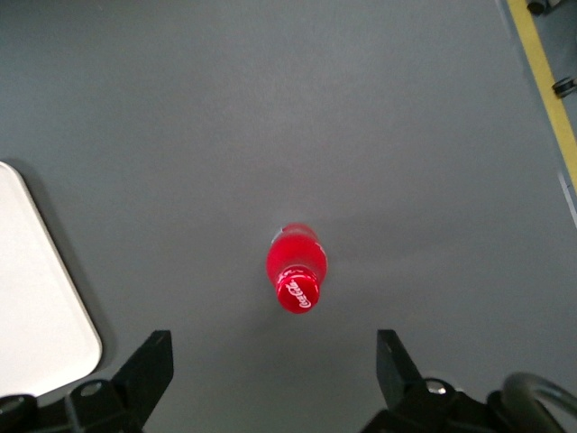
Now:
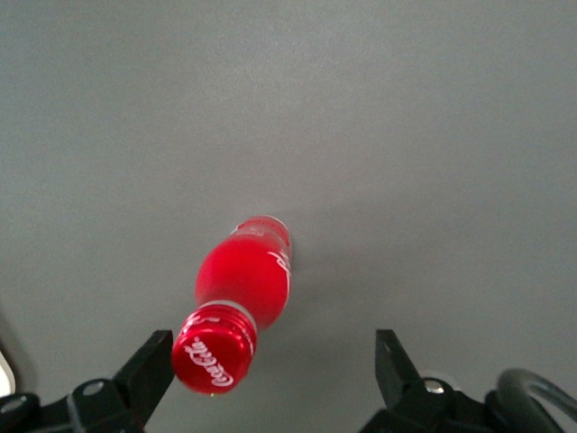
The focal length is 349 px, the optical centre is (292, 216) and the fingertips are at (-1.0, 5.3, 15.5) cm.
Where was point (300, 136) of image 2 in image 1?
[326, 156]
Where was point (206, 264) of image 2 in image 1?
[270, 254]
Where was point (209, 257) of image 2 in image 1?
[271, 249]
